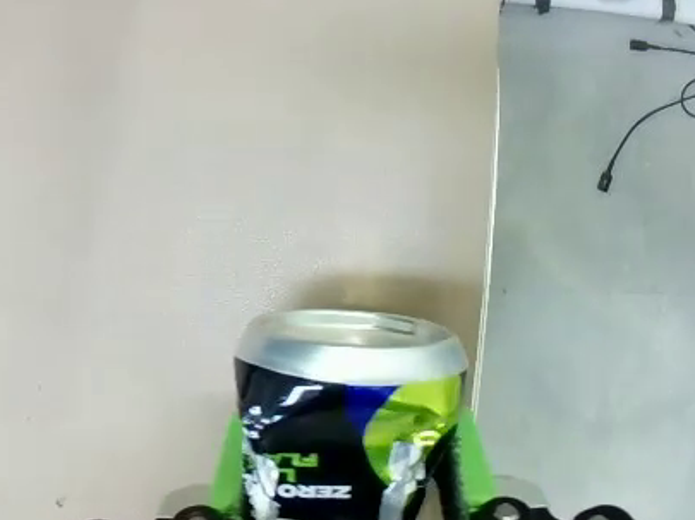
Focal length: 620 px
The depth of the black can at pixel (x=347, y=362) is 4.3 inches.
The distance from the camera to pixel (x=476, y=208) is 6.2 inches.
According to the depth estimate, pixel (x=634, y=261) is 38.4 inches from the camera.
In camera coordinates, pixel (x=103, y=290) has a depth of 6.8 inches.
